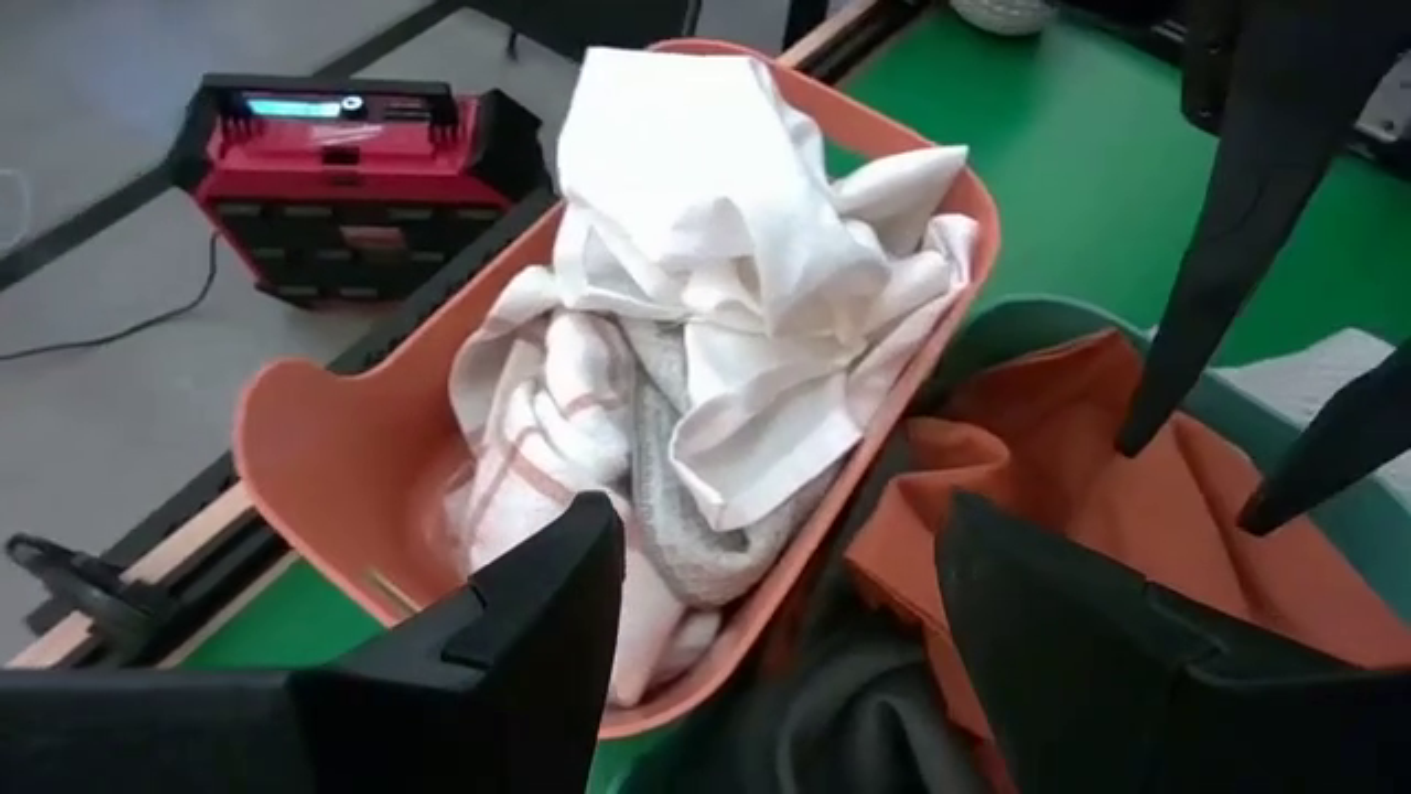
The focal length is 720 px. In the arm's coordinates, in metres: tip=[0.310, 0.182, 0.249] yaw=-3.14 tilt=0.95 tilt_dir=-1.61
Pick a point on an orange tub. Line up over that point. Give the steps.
Orange tub: pixel (334, 444)
Spot straight below the gripper: (712, 739)
Gap right in the image ≈ -0.149 m
Gap up in the image ≈ 0.095 m
Image right, in the arm's axes = (cos(yaw), sin(yaw)) = (cos(-3.14), sin(-3.14)) = (-1.000, -0.002)
Image up, in the arm's axes = (-sin(yaw), cos(yaw)) = (0.002, -1.000)
Move = gap right × image right + gap up × image up = -0.149 × (-1.000, -0.002) + 0.095 × (0.002, -1.000) = (0.149, -0.095) m
New position = tip + move = (0.310, 0.182) + (0.149, -0.095) = (0.459, 0.087) m
Distance to move = √(0.149² + (-0.095)²) = 0.177 m
Lined up already (within 0.02 m)? 0.177 ≥ 0.02, so no
